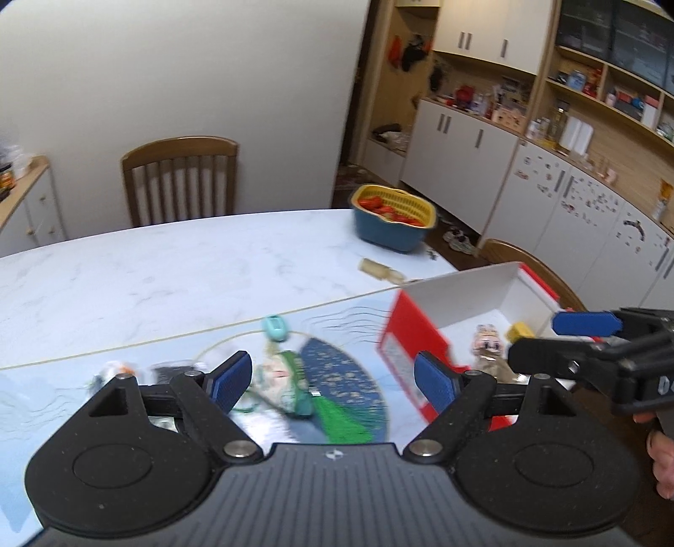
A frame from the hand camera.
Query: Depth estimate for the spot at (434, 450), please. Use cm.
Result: 5.8 cm.
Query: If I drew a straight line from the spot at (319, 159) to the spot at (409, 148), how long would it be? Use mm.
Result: 1513 mm.
